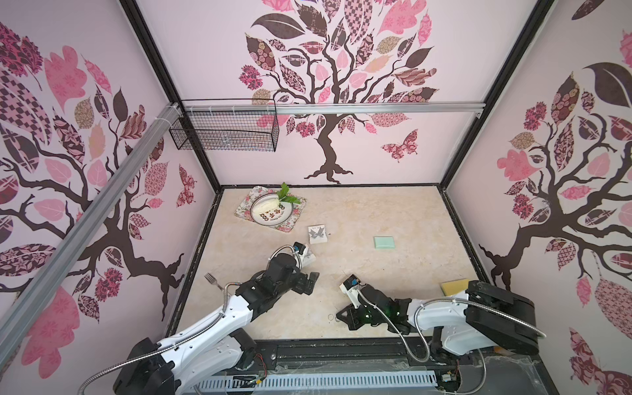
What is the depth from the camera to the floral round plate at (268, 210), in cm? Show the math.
Actual span ≈ 14.7 cm
Edges: (257, 222), (280, 199)
Apparent span = sqrt((280 - 257)^2 + (222 - 199)^2) = 33 px
Focal length ≈ 240 px
Depth = focal length * actual span / apparent span = 240 * 14.7 / 33 = 106.9 cm
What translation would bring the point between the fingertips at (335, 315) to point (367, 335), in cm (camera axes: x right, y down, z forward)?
10.4, 5.5, -2.3
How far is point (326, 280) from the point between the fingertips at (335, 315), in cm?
13.5
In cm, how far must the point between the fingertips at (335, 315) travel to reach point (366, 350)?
14.1
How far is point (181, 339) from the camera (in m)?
0.445
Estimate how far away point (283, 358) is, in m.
0.759
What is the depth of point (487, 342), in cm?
50.8
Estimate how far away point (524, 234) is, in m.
0.793
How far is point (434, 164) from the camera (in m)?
1.215
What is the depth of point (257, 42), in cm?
78.0
